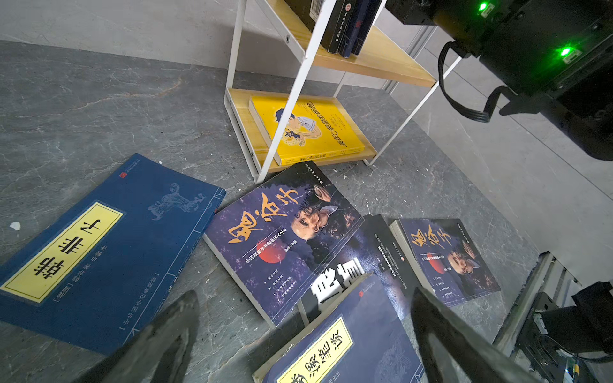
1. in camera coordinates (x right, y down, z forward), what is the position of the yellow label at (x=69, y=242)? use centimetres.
-23.7, 5.6, 21.4
